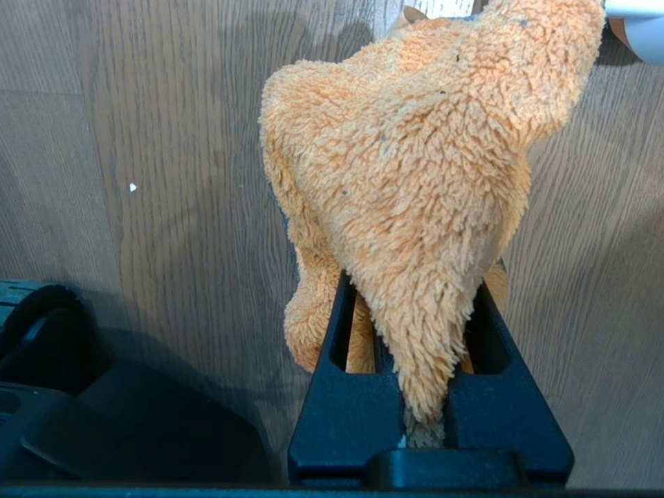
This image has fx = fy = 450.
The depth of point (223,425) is 0.51 m.
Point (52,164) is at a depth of 0.42 m.
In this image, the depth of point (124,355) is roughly 0.52 m.
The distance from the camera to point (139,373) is 0.50 m.
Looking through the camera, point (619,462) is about 0.52 m away.
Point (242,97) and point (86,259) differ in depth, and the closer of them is point (242,97).
